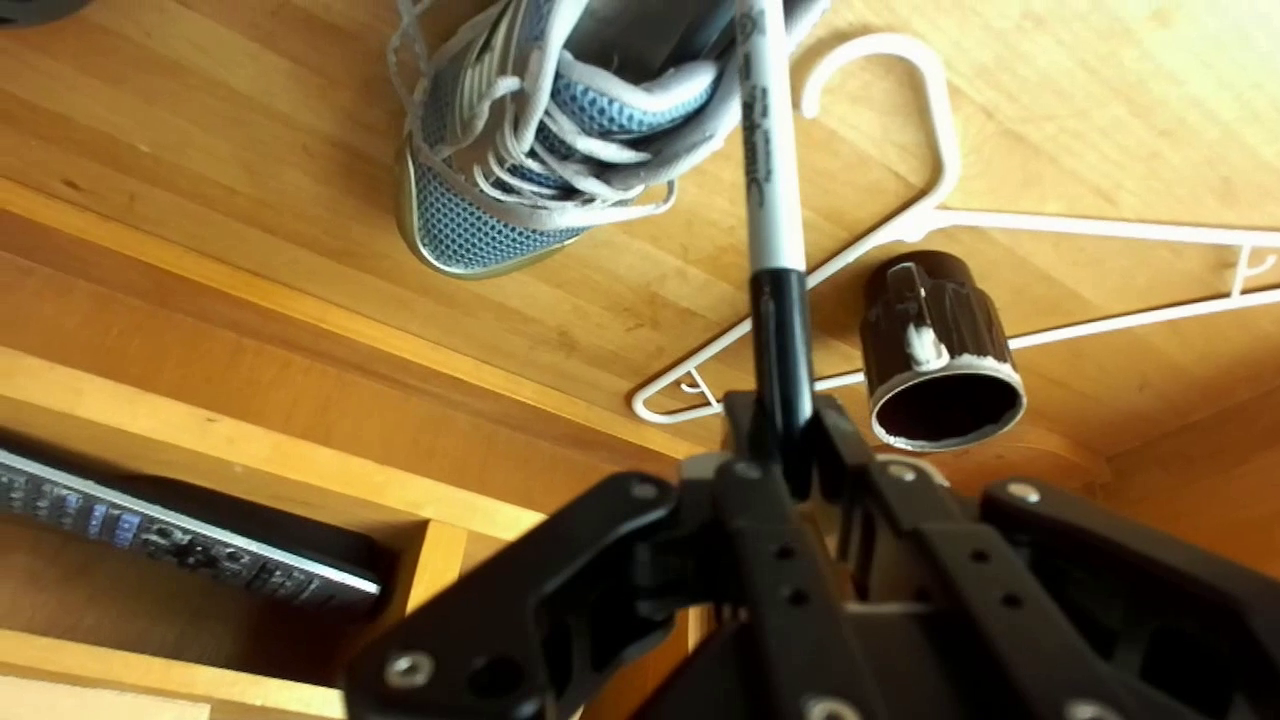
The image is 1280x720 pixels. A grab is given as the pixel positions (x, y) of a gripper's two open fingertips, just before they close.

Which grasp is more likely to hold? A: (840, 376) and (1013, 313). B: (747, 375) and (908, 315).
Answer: A

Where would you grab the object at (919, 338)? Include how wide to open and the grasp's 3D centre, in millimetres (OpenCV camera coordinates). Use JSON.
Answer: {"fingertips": [[845, 375], [1029, 339]], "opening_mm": 90, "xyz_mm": [148, -2, 378]}

